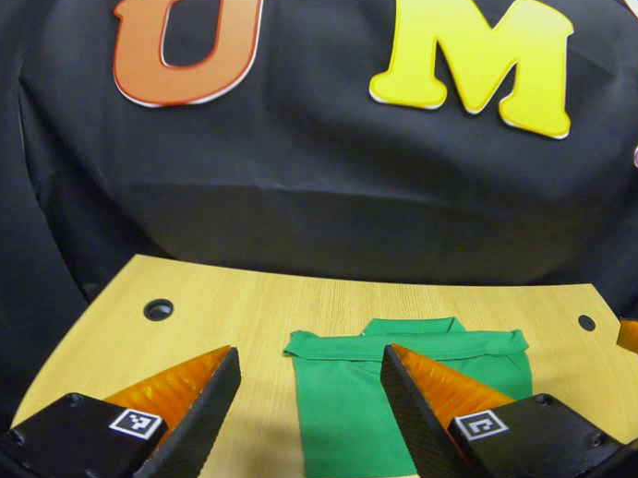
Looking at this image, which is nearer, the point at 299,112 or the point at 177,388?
the point at 177,388

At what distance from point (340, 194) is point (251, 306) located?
0.247 meters

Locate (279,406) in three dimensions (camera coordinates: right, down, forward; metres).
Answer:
(-0.049, 0.234, 0.307)

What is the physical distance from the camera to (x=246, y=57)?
0.347 meters

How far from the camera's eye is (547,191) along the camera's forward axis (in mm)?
386

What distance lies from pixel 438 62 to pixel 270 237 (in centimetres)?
41.5

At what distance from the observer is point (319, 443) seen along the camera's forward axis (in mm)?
259

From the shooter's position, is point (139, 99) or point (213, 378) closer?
point (213, 378)

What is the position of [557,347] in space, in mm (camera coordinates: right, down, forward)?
(413, 216, 353)

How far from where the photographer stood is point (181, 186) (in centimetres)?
44.9

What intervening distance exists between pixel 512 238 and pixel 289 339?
42.7cm

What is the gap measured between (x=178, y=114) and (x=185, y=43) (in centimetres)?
13.9

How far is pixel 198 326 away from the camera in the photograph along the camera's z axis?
1.356 ft

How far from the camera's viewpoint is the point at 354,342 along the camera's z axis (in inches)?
15.11

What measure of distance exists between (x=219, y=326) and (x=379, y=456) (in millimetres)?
310

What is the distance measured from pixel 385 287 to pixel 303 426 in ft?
0.996

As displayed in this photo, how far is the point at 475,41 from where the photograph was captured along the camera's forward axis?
0.291 metres

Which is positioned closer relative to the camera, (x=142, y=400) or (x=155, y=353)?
(x=142, y=400)

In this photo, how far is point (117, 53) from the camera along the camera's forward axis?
1.042 ft

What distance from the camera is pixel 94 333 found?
0.364 m

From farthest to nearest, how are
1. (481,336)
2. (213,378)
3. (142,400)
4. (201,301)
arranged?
(201,301)
(481,336)
(213,378)
(142,400)

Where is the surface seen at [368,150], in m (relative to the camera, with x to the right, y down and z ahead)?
(0.071, -0.142, 0.398)

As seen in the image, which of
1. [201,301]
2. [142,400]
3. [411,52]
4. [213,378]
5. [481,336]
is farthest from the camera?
[201,301]
